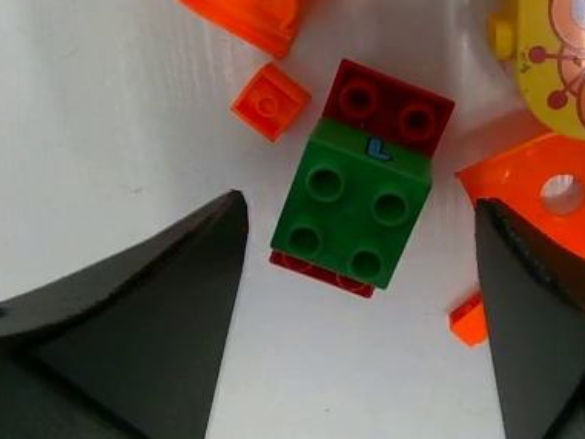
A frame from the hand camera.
**Considering the gripper fingers open to 0.07 m, is the green square brick @ 355,204 narrow enough to fit between them? Answer yes or no.**
yes

**where is the green square brick @ 355,204 relative to the dark red plastic brick @ 387,108 in camera left/right, up/down, forward/back terms? Answer in meters. Positive means right and down and forward.**
-0.008, 0.024, -0.013

